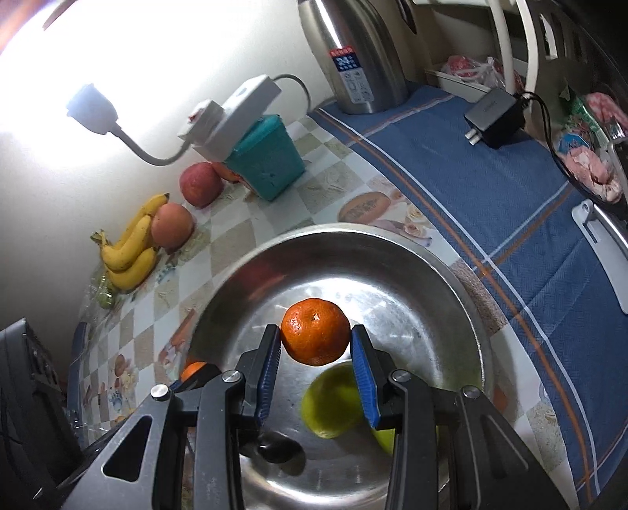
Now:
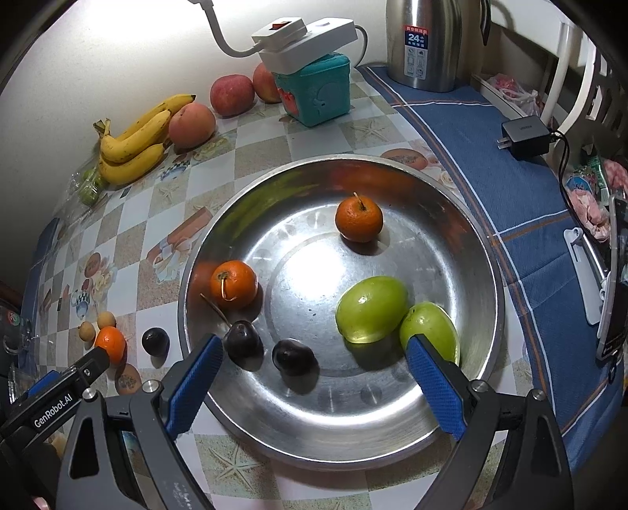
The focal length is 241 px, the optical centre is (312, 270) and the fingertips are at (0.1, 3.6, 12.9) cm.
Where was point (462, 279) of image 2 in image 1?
[443, 337]
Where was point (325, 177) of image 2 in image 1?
[285, 258]
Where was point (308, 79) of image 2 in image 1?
[248, 155]
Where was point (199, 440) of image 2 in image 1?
out of view
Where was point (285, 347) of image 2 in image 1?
[265, 440]
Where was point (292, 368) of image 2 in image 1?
[276, 457]
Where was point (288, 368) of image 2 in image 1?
[272, 458]
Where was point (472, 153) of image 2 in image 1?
[441, 167]
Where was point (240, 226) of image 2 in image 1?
[218, 327]
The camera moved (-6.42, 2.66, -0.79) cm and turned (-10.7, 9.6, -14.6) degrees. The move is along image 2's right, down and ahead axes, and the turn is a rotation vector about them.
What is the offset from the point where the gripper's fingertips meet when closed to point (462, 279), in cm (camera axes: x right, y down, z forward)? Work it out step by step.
Match in image 1: (443, 337)
Lens distortion: too large to triangulate
Depth by eye ≈ 15.6 cm
Right of the camera ≈ 11.3 cm
Down from the camera ≈ 0.7 cm
Offset = (right, down, depth) - fingertips = (11.3, 0.7, 15.6) - (0.1, 3.6, 12.9) = (11.2, -2.9, 2.7) cm
Between the fingers? no
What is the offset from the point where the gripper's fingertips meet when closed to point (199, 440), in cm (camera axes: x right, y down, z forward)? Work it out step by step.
Match in image 1: out of view, so can't triangulate
Depth by eye ≈ 14.9 cm
Right of the camera ≈ -9.6 cm
Down from the camera ≈ 14.4 cm
Offset = (right, down, depth) - fingertips = (-9.6, 14.4, 14.9) - (0.1, 3.6, 12.9) = (-9.7, 10.8, 2.0) cm
Between the fingers? no
